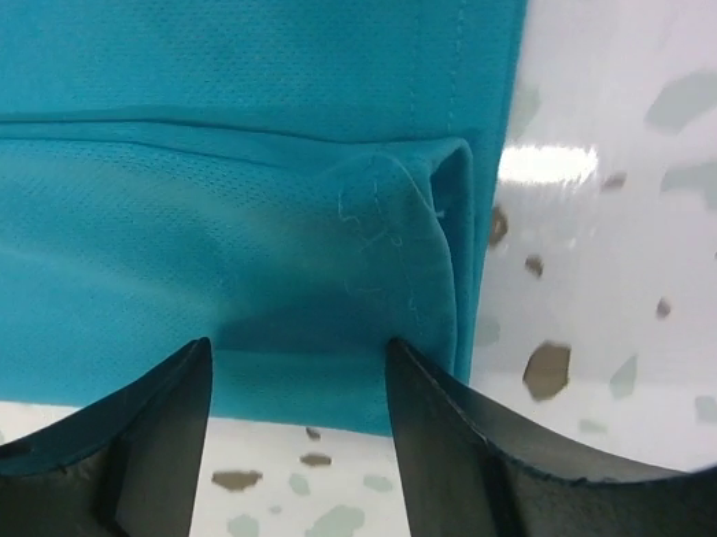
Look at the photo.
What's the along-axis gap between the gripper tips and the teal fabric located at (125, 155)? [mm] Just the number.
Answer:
23
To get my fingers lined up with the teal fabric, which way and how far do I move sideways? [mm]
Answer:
left 40
